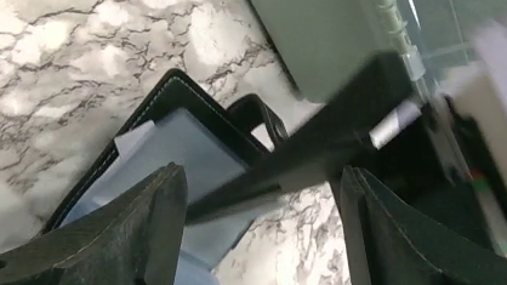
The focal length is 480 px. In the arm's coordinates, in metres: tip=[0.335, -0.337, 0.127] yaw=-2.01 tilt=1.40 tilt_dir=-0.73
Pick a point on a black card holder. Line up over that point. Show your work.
Black card holder: at (229, 124)
Spot straight below the gripper: (45, 210)
Offset right in the image ~ 0.056 m
Offset up in the image ~ 0.046 m
Image right, in the arm's axes = (cos(yaw), sin(yaw)) = (cos(-2.01), sin(-2.01)) = (-0.425, -0.905)
Image up, in the arm's axes = (-sin(yaw), cos(yaw)) = (0.905, -0.425)
Move = offset right * image right + offset up * image up = 0.056 * (-0.425, -0.905) + 0.046 * (0.905, -0.425) = (0.018, -0.070) m
Target = tip + move = (0.335, -0.337) + (0.018, -0.070) = (0.353, -0.407) m
Length of the move = sqrt(0.018**2 + (-0.070)**2) = 0.072 m
Lined up before the move (within 0.02 m)? 0.072 >= 0.02, so no
